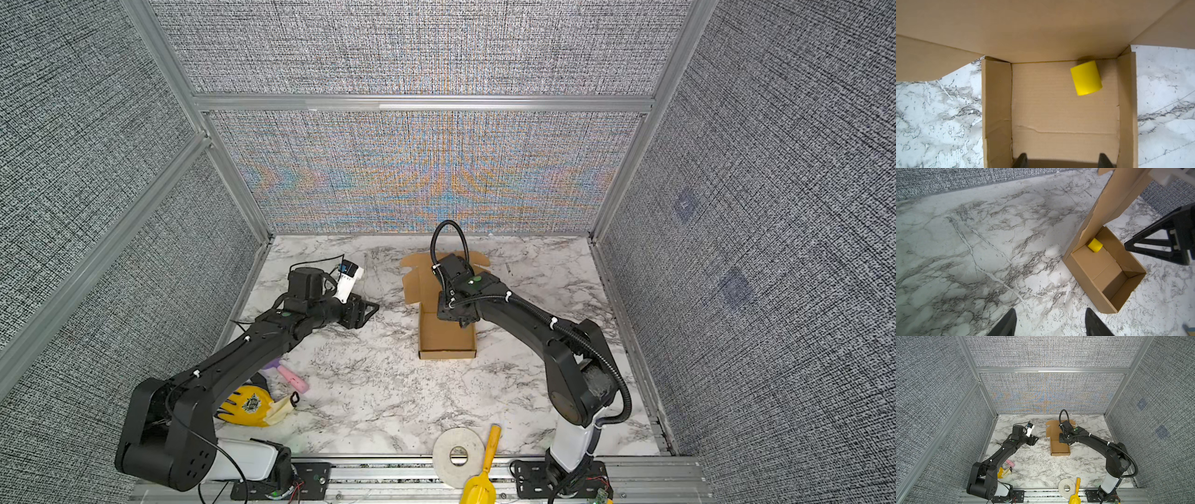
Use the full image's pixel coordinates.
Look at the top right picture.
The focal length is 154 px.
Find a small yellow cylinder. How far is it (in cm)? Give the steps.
Position in the image: (1086, 81)
Edge pixels: (1073, 82), (1099, 74)
Apparent size = sqrt((1099 - 1073)^2 + (82 - 74)^2) = 27 px
Real size: about 2.9 cm
Distance from the camera = focal length * real size / apparent size = 154 * 2.9 / 27 = 16.5 cm
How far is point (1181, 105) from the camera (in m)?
0.180
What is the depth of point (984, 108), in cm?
16.1
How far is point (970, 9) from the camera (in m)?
0.062
